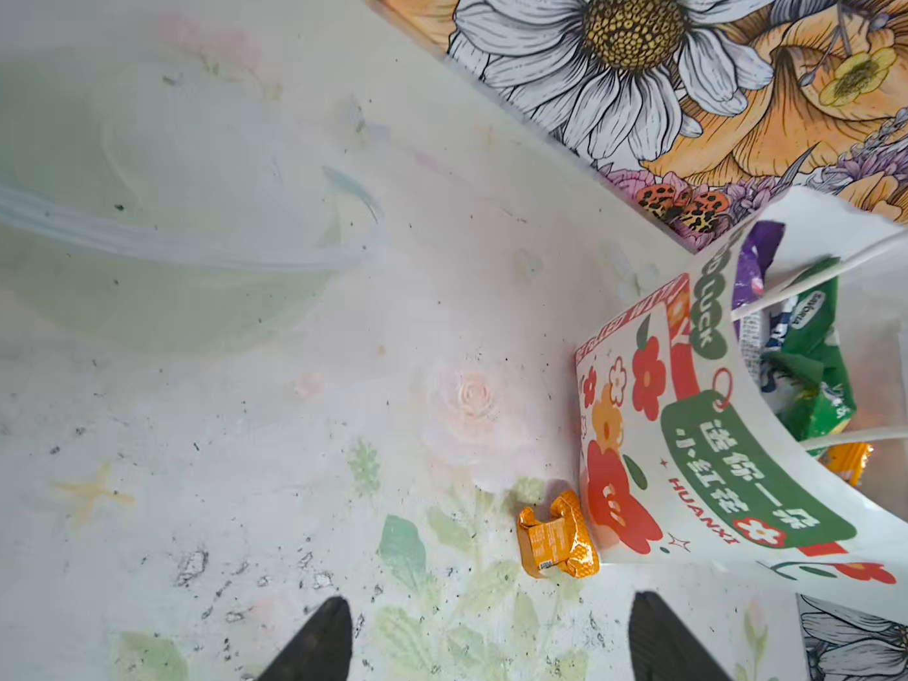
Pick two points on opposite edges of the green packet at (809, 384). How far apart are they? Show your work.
True span ≈ 7.9 cm
Opposite edges: (797, 297), (817, 437)
Span in pixels = √((817 - 797)² + (437 - 297)²) = 141 px
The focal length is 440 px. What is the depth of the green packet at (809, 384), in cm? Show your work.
Distance from the camera = focal length × true span / span in pixels = 440 × 7.9 / 141 = 24.7 cm
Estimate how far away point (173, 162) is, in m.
0.28
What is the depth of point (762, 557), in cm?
24.9
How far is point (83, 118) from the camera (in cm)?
25.5
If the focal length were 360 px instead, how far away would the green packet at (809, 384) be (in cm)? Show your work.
Distance from the camera = focal length × true span / span in pixels = 360 × 7.9 / 141 = 20.2 cm
